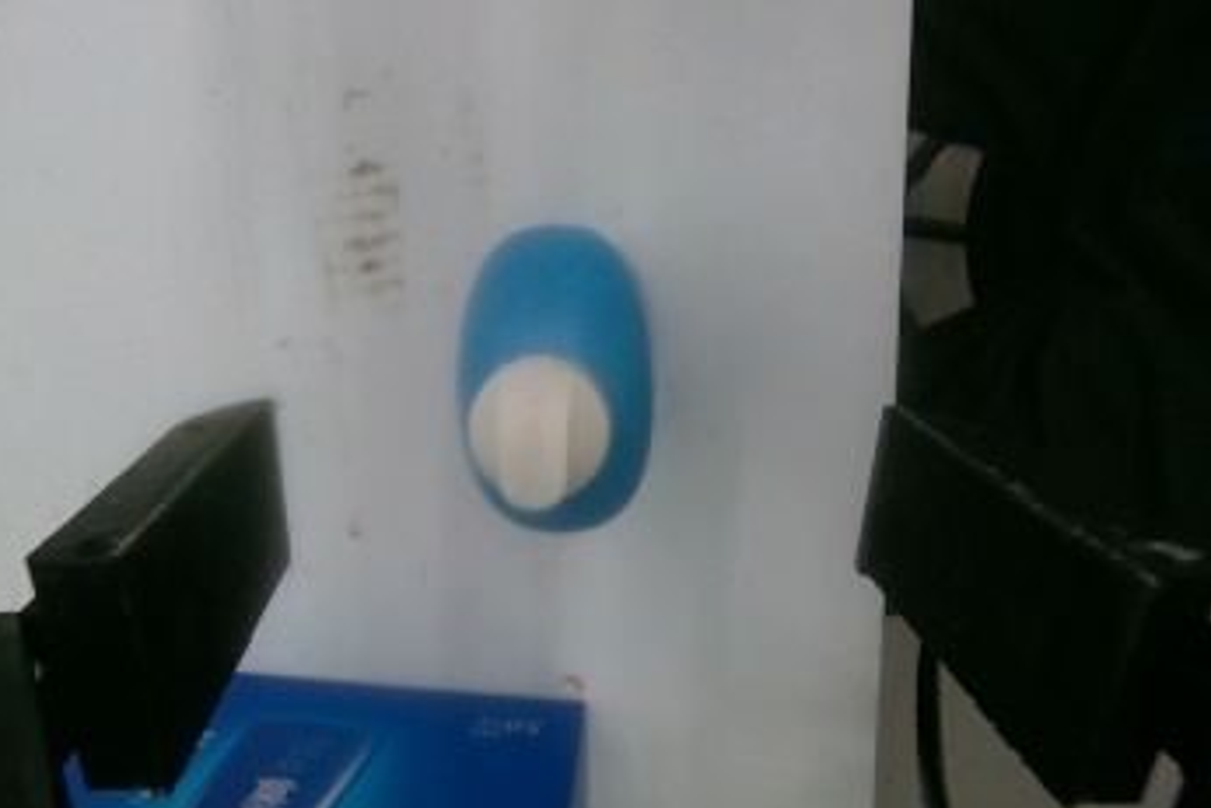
<question>To set a sponge in the opposite half of the image from the part of the blue box at column 341, row 760, should the robot put it in the right or left half?</question>
<answer>Right</answer>
<question>If the blue box at column 341, row 760 had to be moved to sit on the centre marker, should it go left or right?</question>
<answer>Right</answer>
